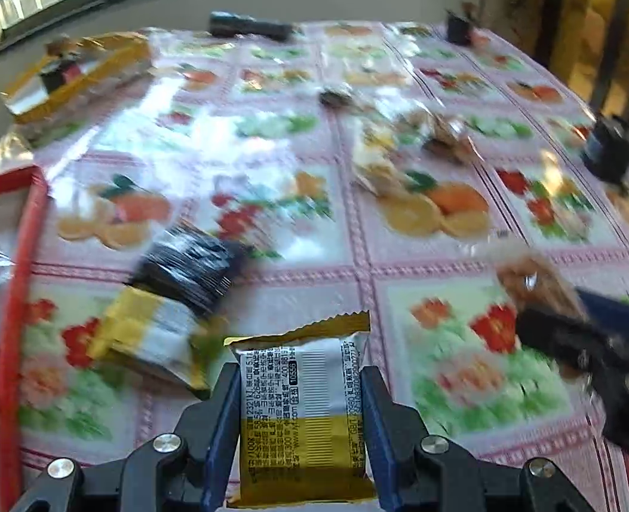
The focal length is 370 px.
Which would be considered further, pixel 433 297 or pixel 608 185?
pixel 608 185

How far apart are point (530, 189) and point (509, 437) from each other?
8.17 inches

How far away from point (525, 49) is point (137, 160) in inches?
60.81

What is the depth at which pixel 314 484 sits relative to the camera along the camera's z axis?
0.086 metres

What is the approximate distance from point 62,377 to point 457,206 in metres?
0.277

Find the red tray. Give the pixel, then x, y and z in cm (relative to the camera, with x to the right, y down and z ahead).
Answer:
[20, 294], at (-16.2, 1.8, 15.5)

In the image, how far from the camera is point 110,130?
0.295m

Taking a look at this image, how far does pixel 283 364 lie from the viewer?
10.4 cm

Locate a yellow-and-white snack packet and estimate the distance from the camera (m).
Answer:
(306,408), 0.096 m

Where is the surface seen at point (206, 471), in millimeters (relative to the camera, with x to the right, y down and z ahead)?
(-22, 44, 65)

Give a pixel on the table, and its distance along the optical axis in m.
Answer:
[426, 246], 0.229 m

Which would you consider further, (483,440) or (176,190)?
(176,190)

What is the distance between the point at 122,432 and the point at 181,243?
113 mm

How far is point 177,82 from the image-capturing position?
1.222 ft

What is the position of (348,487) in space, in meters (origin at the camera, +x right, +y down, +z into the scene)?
(0.010, 0.063, 0.086)

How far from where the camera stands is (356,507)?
12.8 centimetres

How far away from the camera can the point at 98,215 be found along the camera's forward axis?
0.753ft

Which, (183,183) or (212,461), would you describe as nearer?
(212,461)

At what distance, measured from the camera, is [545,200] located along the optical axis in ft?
0.853

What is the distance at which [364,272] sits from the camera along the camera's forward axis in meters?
0.216
